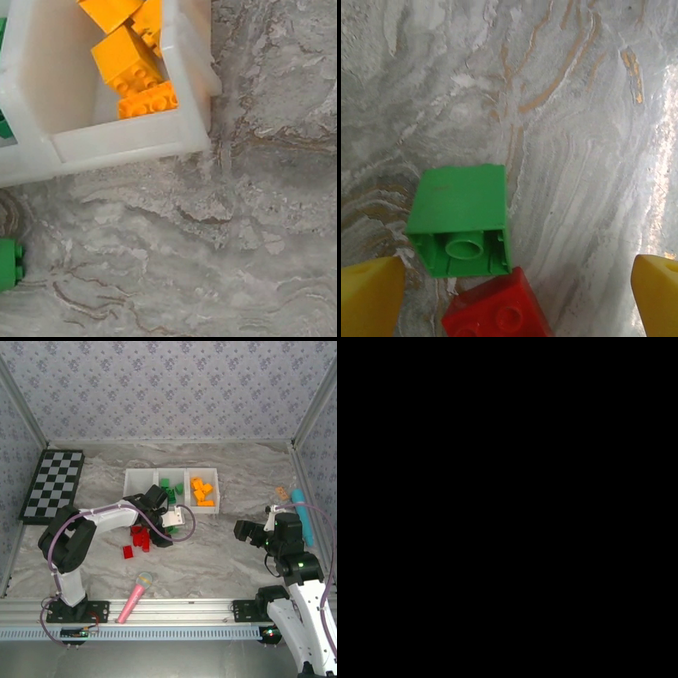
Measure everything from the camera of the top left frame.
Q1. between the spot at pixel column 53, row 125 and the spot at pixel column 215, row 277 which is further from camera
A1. spot at pixel column 53, row 125

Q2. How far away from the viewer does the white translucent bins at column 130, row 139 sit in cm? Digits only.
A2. 30.6

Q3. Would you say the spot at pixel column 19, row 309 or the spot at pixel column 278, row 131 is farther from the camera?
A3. spot at pixel column 19, row 309

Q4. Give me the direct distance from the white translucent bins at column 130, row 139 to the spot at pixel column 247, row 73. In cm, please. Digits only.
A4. 9.7

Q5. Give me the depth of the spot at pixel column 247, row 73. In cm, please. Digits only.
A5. 33.1

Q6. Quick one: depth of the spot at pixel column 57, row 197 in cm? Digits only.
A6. 37.1

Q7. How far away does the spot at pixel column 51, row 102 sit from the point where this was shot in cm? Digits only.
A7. 33.9

